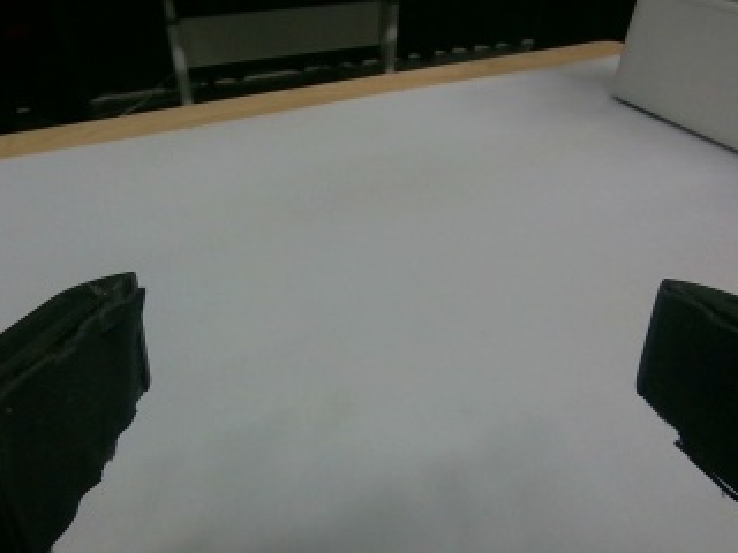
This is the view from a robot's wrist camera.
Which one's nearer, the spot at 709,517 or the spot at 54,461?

spot at 54,461

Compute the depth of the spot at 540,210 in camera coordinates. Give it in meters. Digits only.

0.324

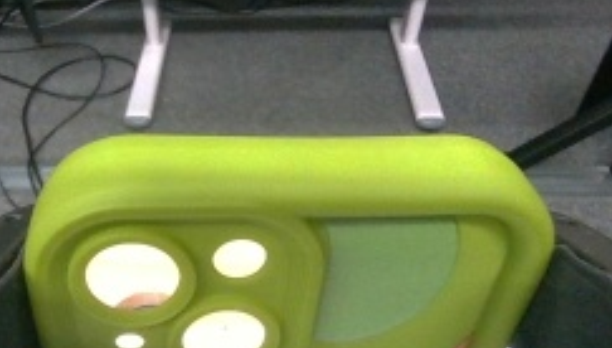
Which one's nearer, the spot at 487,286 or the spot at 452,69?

spot at 487,286

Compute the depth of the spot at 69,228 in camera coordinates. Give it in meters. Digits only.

0.065

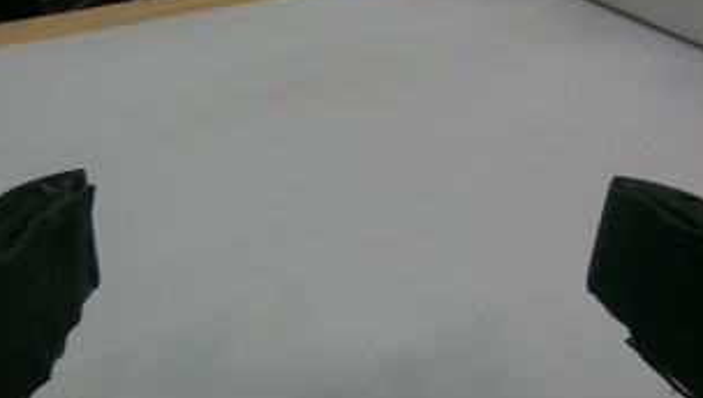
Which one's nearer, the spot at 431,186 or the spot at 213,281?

spot at 213,281

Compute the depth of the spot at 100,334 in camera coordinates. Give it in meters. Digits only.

0.186

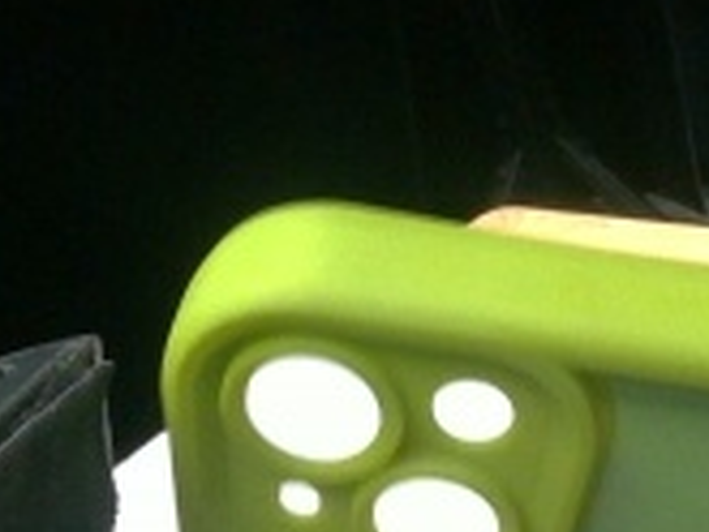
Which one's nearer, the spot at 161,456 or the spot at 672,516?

spot at 672,516

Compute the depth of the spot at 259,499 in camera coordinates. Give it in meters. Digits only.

0.095

